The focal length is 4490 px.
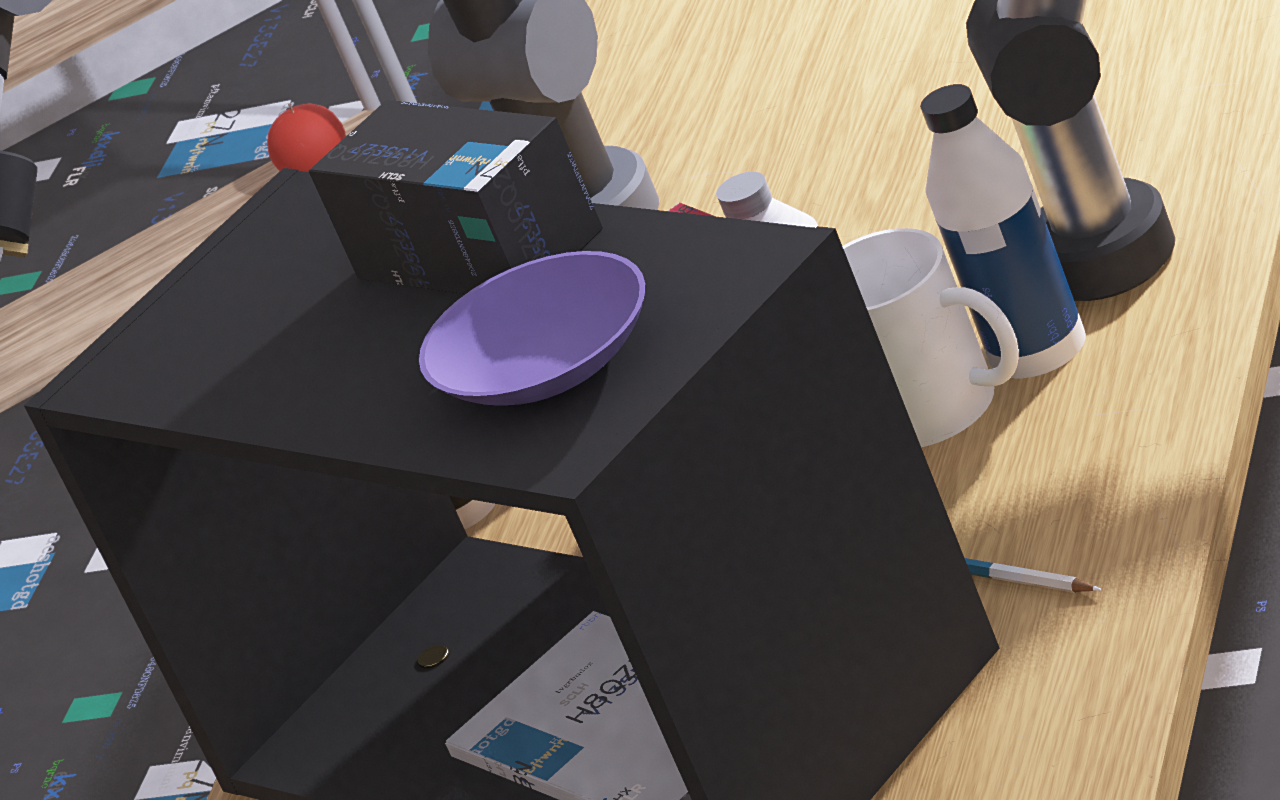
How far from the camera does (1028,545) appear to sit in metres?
2.453

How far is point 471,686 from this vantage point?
2.508 metres

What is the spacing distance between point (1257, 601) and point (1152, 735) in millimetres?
1165

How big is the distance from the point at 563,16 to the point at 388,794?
0.590 metres

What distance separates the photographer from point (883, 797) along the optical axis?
2.315 m

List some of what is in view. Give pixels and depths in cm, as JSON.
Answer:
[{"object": "bottle", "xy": [998, 234], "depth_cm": 253.6}, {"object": "coin", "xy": [432, 656], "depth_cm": 254.3}]

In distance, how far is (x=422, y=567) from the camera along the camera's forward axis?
261.3cm

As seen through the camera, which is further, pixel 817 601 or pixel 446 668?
pixel 446 668

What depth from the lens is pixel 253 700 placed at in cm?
252.4

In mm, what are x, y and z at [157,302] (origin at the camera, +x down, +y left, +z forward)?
(-53, 261, 2435)

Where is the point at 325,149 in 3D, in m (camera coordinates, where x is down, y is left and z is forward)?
(-0.250, 0.314, 4.482)

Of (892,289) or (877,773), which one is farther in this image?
(892,289)

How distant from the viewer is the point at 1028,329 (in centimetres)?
257.0

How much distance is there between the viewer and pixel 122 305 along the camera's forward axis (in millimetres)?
4448

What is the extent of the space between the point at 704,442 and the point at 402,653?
425mm

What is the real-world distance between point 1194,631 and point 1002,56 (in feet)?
1.250

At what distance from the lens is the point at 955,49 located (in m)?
2.938

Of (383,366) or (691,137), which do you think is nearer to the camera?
(383,366)
